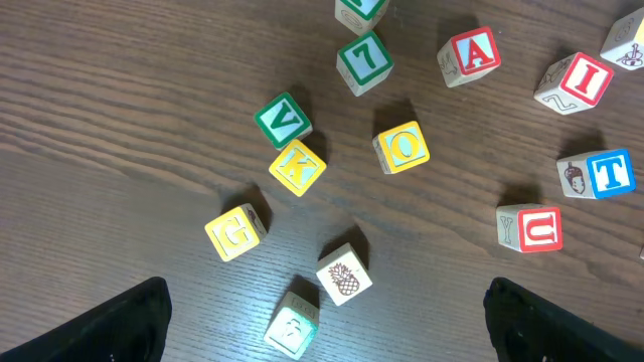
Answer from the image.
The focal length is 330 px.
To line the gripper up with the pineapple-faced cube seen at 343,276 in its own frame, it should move 0.6 inches right and 3.5 inches down.
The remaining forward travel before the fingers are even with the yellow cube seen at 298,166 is 5.4 inches.
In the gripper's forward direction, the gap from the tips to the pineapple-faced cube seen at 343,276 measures 4.1 inches.
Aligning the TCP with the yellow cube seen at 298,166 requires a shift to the left.
